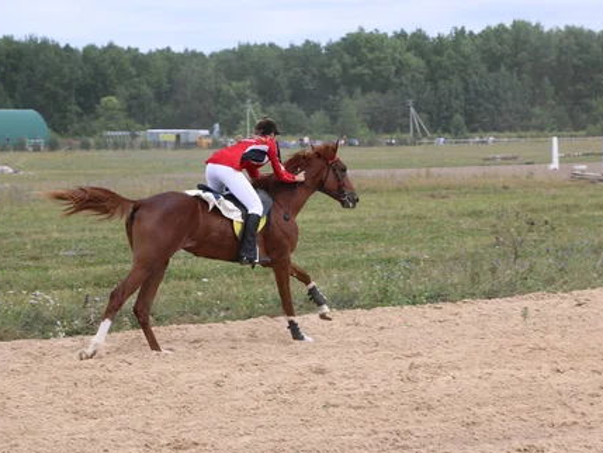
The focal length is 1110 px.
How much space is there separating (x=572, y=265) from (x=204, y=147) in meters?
63.5

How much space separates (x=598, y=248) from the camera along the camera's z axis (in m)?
18.8

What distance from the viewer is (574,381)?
928 cm

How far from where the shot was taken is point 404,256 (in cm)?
1882

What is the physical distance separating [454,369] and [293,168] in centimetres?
360

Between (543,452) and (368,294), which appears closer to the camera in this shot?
(543,452)

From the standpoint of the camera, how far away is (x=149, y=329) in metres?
11.0

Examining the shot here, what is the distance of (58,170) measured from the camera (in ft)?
174

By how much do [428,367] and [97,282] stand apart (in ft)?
26.5

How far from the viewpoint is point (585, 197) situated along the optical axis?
30.5 metres

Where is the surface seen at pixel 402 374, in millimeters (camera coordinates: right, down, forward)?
(872, 1277, 9577)

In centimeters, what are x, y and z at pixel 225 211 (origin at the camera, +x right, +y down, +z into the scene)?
(-78, -15, 1141)

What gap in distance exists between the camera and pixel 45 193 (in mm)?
11039

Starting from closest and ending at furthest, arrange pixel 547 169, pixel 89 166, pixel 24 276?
pixel 24 276
pixel 547 169
pixel 89 166

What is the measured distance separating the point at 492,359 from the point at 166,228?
11.1ft

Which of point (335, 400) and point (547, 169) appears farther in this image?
point (547, 169)

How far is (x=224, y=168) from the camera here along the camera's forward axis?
454 inches

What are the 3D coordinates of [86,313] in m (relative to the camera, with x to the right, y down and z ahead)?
(-2.47, 0.99, 12.72)

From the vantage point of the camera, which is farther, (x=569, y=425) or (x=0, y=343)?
(x=0, y=343)

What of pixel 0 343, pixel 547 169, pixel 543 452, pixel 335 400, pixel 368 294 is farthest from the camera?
pixel 547 169

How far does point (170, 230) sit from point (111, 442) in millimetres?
3544

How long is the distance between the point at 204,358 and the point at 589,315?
472cm

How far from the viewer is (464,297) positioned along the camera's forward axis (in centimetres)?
1429
